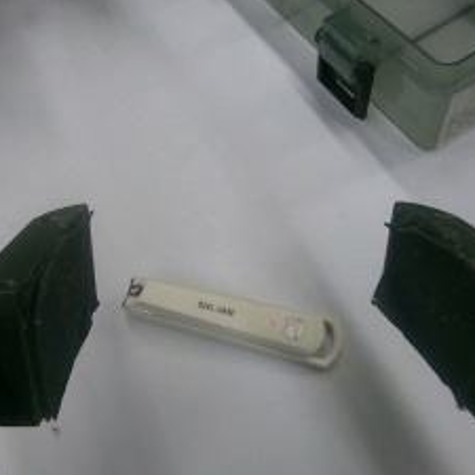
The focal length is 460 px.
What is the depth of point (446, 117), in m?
0.142
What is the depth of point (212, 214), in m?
0.171
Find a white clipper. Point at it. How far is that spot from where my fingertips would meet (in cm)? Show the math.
Where the fingertips would meet: pixel (242, 280), depth: about 11.2 cm
White clipper: pixel (292, 334), depth: about 13.4 cm
Forward = object depth - fingertip depth = 13.4 - 11.2 = 2.2 cm
Right of the fingertips: about 1.7 cm
Down from the fingertips: about 1.8 cm
Total distance = sqrt(forward^2 + right^2 + down^2) = sqrt(2.2^2 + 1.7^2 + 1.8^2) = 3.3 cm
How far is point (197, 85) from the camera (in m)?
0.202
